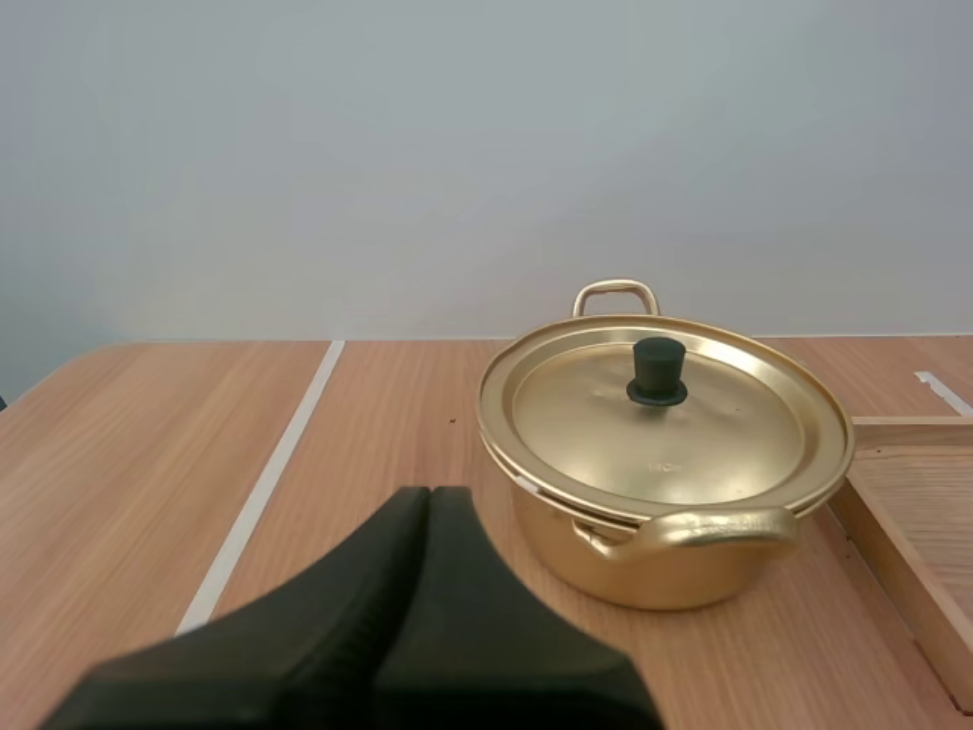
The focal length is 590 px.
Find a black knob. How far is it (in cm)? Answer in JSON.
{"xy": [657, 374], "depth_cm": 26.6}
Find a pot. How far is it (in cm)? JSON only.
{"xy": [639, 555], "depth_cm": 21.7}
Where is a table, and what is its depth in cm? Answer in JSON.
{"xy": [152, 457], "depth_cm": 36.6}
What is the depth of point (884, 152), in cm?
40.5
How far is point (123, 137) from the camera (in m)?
0.42
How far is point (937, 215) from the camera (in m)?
0.43
